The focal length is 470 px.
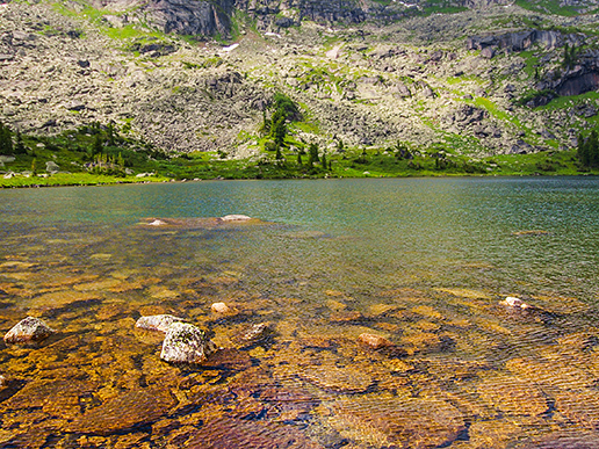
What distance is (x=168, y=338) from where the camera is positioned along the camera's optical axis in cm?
1647

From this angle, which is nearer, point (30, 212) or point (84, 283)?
point (84, 283)

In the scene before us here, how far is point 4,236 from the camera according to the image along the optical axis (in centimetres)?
4070

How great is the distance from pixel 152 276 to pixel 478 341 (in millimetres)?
18428

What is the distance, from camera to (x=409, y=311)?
22300mm

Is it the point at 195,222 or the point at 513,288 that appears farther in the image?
the point at 195,222

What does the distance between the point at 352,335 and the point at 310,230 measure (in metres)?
30.7

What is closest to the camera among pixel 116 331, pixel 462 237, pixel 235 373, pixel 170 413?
pixel 170 413

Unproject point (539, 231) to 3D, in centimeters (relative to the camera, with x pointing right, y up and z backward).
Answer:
(2374, -75, -4825)

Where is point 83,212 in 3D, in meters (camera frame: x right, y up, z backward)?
(-29.11, 1.45, -60.94)

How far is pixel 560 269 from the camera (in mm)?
31547

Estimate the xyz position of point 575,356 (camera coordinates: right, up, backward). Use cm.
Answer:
(982, -478, -1747)

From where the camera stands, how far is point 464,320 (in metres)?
21.0

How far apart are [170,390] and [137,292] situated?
11.4 meters

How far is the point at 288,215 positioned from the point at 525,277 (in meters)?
38.5

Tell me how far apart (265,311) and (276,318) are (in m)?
1.10

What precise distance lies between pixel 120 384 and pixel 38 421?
8.61ft

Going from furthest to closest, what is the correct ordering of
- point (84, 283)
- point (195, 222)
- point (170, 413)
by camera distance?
point (195, 222), point (84, 283), point (170, 413)

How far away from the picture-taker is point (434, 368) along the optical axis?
16186 mm

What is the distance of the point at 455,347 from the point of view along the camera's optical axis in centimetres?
1801

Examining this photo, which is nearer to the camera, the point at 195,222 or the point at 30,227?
the point at 30,227

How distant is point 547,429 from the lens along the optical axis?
497 inches

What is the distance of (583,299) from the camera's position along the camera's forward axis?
24.8 m
